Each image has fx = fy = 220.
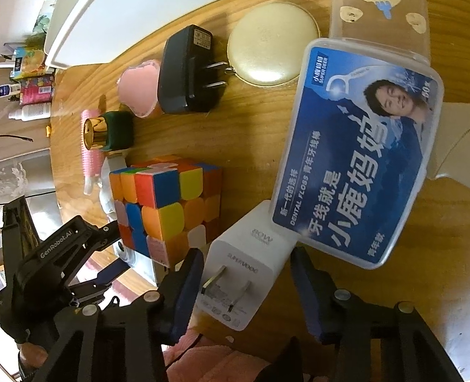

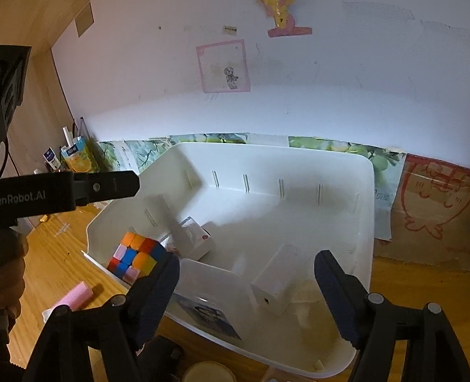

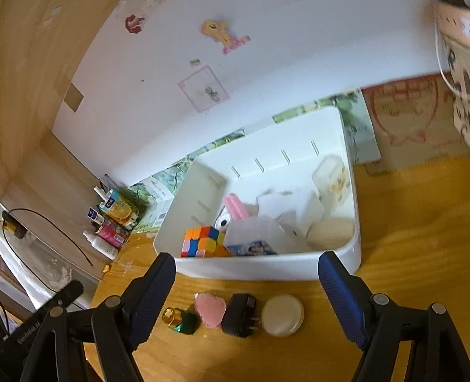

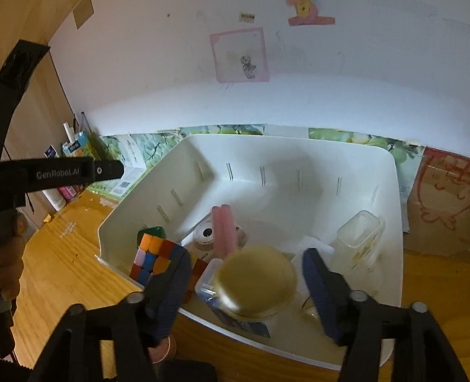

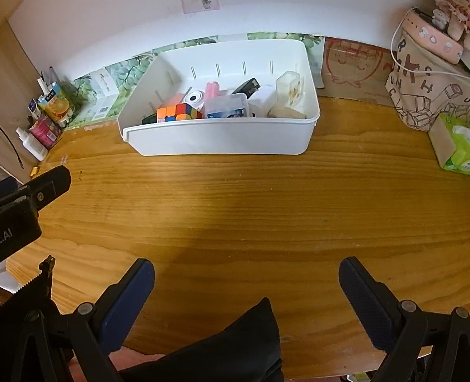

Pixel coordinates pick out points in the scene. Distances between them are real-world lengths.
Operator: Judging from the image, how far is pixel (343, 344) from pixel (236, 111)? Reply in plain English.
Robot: Measured in 3D, the distance from pixel (343, 344) to pixel (236, 111) is 33.0 centimeters.
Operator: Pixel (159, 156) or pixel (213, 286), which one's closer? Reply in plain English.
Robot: In the comparison between pixel (213, 286) and pixel (159, 156), the closer to the camera is pixel (213, 286).
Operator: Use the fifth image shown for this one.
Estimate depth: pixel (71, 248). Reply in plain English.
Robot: The camera sees pixel (71, 248) at a depth of 32.0 centimeters.
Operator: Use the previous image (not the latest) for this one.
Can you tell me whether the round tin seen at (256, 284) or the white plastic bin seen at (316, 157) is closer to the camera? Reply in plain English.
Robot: Looking at the round tin seen at (256, 284) and the white plastic bin seen at (316, 157), the camera sits closer to the round tin.
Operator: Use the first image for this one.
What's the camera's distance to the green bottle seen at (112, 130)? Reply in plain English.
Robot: The camera's distance to the green bottle seen at (112, 130) comes out to 17.5 centimeters.
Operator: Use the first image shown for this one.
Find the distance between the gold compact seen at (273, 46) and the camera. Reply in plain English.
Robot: The estimated depth of the gold compact seen at (273, 46) from the camera is 9.4 centimeters.
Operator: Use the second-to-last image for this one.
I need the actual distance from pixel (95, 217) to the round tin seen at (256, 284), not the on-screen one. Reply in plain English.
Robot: A string stretched from pixel (95, 217) to the round tin seen at (256, 284) would measure 43.9 centimeters.
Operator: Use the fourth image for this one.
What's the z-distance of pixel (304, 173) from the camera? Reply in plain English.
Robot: The distance from the camera to pixel (304, 173) is 30.4 centimeters.
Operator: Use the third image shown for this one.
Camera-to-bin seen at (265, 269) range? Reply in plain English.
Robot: The range from the camera to the bin seen at (265, 269) is 23.2 centimeters.
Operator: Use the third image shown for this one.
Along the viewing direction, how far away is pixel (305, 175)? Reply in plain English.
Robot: Pixel (305, 175) lies at roughly 36.8 centimeters from the camera.
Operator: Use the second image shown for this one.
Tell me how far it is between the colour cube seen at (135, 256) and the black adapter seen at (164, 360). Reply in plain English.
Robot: Measured in 3D, the distance from the colour cube seen at (135, 256) to the black adapter seen at (164, 360) is 11.0 centimeters.
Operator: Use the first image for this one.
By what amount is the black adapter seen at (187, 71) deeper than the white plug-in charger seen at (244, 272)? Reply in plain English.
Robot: The camera's distance to the black adapter seen at (187, 71) is greater than its distance to the white plug-in charger seen at (244, 272) by 2.9 centimeters.
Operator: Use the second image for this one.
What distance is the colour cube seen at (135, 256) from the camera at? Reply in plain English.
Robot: In camera coordinates, the colour cube seen at (135, 256) has a depth of 20.5 centimeters.
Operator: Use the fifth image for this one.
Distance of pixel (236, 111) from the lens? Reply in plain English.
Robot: Pixel (236, 111) is at a depth of 27.9 centimeters.
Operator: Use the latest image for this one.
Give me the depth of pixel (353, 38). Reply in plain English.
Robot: In camera coordinates, pixel (353, 38) has a depth of 31.7 centimeters.
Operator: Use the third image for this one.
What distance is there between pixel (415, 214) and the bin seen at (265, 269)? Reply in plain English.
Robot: A straight line from pixel (415, 214) to the bin seen at (265, 269) would be 19.9 centimeters long.
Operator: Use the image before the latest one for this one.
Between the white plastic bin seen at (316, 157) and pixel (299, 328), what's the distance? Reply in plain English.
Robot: distance from the white plastic bin seen at (316, 157) to pixel (299, 328) is roughly 21.0 centimeters
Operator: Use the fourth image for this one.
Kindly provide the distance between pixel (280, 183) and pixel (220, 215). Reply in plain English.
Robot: Going straight from pixel (280, 183) to pixel (220, 215) covers 13.0 centimeters.
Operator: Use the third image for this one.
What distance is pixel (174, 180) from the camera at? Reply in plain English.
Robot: From the lens, pixel (174, 180) is about 56.0 centimeters away.
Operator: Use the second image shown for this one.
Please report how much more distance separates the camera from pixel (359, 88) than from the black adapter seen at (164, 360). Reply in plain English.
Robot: The extra depth of pixel (359, 88) over the black adapter seen at (164, 360) is 3.7 centimeters.
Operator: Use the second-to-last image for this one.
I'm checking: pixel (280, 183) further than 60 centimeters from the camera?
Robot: no
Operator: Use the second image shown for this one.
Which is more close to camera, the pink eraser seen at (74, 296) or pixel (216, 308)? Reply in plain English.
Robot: Looking at the pink eraser seen at (74, 296) and pixel (216, 308), the camera sits closer to pixel (216, 308).
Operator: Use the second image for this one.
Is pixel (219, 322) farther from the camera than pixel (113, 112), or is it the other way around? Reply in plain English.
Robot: Measured from the camera, the farther of pixel (219, 322) and pixel (113, 112) is pixel (113, 112).
